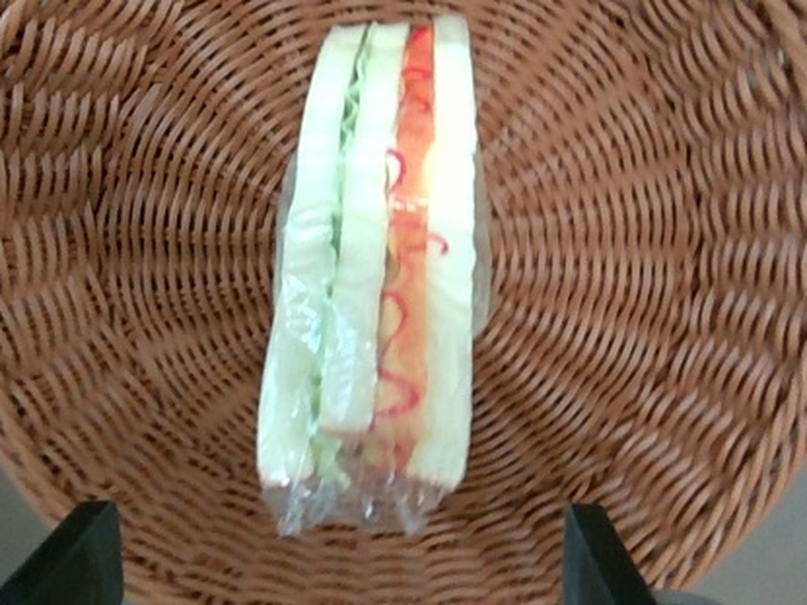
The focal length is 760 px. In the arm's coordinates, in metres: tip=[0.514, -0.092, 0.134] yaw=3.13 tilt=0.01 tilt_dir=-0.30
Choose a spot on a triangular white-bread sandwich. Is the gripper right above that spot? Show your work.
Triangular white-bread sandwich: pixel (306, 277)
Going straight down, the gripper lands at: (349, 507)
Gap right in the image: about -0.013 m
Gap up in the image: about 0.047 m
Image right, in the arm's axes = (cos(yaw), sin(yaw)) = (cos(3.13), sin(3.13)) = (-1.000, 0.012)
Image up, in the arm's axes = (-sin(yaw), cos(yaw)) = (-0.012, -1.000)
Move = gap right * image right + gap up * image up = -0.013 * (-1.000, 0.012) + 0.047 * (-0.012, -1.000) = (0.012, -0.047) m
Goal = tip + move = (0.514, -0.092) + (0.012, -0.047) = (0.526, -0.139) m
Length of the move = sqrt(0.012^2 + (-0.047)^2) = 0.049 m
Lined up (within 0.02 m)? 0.049 >= 0.02, so no
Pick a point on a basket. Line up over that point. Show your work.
Basket: pixel (673, 141)
Going straight down, the gripper lands at: (349, 507)
Gap right in the image: about 0.108 m
Gap up in the image: about 0.079 m
Image right, in the arm's axes = (cos(yaw), sin(yaw)) = (cos(3.13), sin(3.13)) = (-1.000, 0.012)
Image up, in the arm's axes = (-sin(yaw), cos(yaw)) = (-0.012, -1.000)
Move = gap right * image right + gap up * image up = 0.108 * (-1.000, 0.012) + 0.079 * (-0.012, -1.000) = (-0.109, -0.078) m
Goal = tip + move = (0.514, -0.092) + (-0.109, -0.078) = (0.405, -0.170) m
Length of the move = sqrt((-0.109)^2 + (-0.078)^2) = 0.134 m
Lined up before moving (within 0.02 m)? 0.134 >= 0.02, so no
